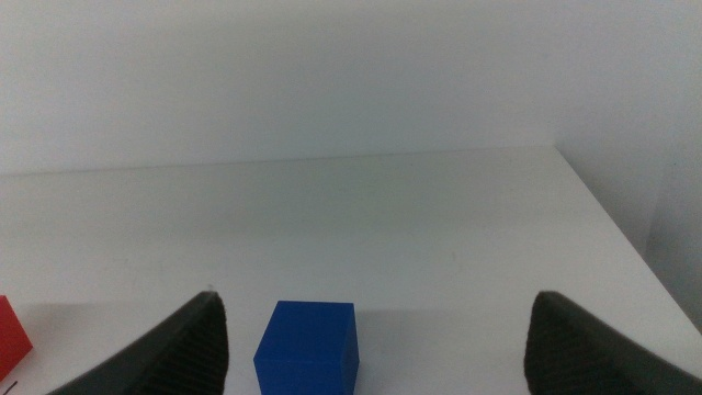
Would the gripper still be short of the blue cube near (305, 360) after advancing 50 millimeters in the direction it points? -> Yes.
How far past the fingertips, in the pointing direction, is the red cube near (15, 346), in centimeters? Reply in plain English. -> The fingertips would draw even with the red cube near (15, 346) after a forward move of 19 centimeters.
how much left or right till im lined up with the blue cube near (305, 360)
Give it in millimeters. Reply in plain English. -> To line the gripper up with the blue cube near (305, 360), it needs to move 31 millimeters to the left.
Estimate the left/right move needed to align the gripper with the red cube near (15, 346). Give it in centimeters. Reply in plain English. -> Relative to the jaws, the side-to-side position of the red cube near (15, 346) is 24 centimeters to the left.
